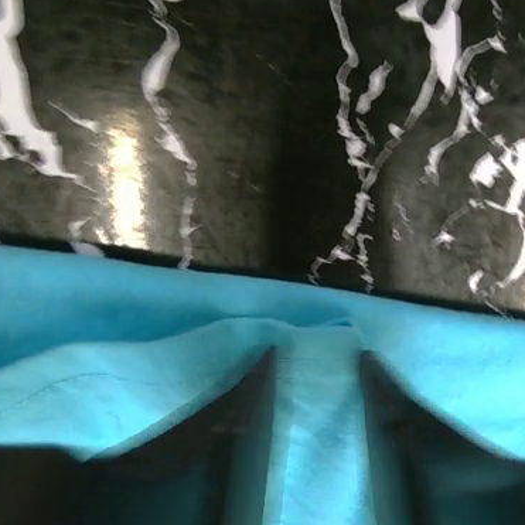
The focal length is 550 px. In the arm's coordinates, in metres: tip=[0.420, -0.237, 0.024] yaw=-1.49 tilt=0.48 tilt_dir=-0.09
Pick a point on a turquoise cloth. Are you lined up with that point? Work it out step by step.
Turquoise cloth: pixel (4, 345)
Where the gripper would land: (319, 365)
Offset right in the image ≈ -0.081 m
Offset up in the image ≈ 0.008 m
Image right, in the arm's axes = (cos(yaw), sin(yaw)) = (cos(-1.49), sin(-1.49)) = (0.081, -0.997)
Image up, in the arm's axes = (-sin(yaw), cos(yaw)) = (0.997, 0.081)
Move = offset right × image right + offset up × image up = -0.081 × (0.081, -0.997) + 0.008 × (0.997, 0.081) = (0.001, 0.081) m
Target = tip + move = (0.420, -0.237) + (0.001, 0.081) = (0.421, -0.156) m
Distance to move = √(0.001² + 0.081²) = 0.081 m
Lined up (within 0.02 m)? 0.081 ≥ 0.02, so no
